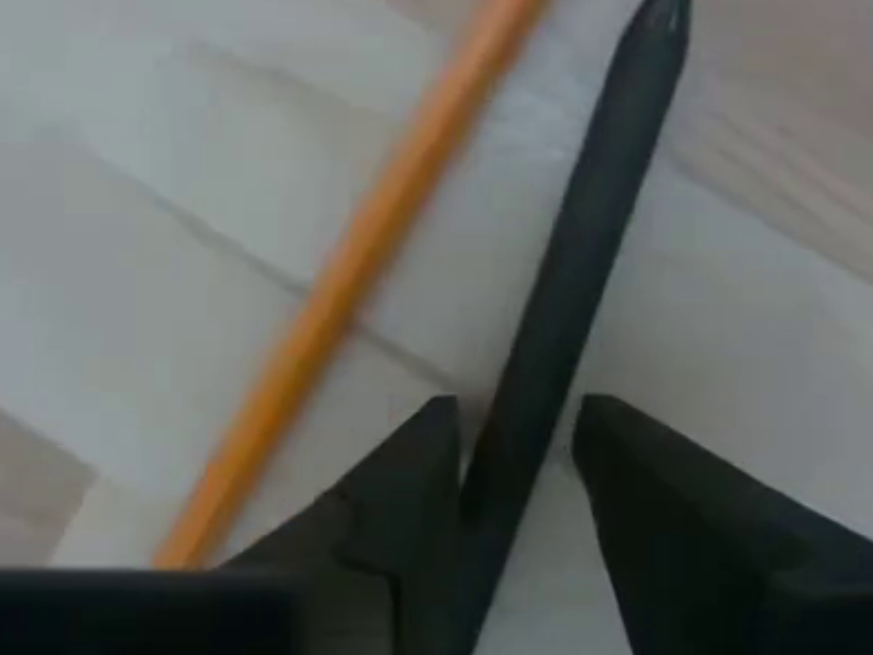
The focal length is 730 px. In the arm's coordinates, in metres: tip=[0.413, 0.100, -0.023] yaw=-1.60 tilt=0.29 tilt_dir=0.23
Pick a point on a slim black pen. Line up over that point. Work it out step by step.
Slim black pen: pixel (580, 248)
Spot straight below the gripper: (531, 420)
Error right in the image ≈ 0.005 m
Error up in the image ≈ 0.026 m
Image right, in the arm's axes = (cos(yaw), sin(yaw)) = (cos(-1.60), sin(-1.60)) = (-0.029, -1.000)
Image up, in the arm's axes = (-sin(yaw), cos(yaw)) = (1.000, -0.029)
Move = error right × image right + error up × image up = 0.005 × (-0.029, -1.000) + 0.026 × (1.000, -0.029) = (0.026, -0.006) m
Target = tip + move = (0.413, 0.100) + (0.026, -0.006) = (0.439, 0.094) m
Length of the move = √(0.026² + (-0.006)²) = 0.027 m
Lined up to begin with (within 0.02 m)? 0.027 ≥ 0.02, so no
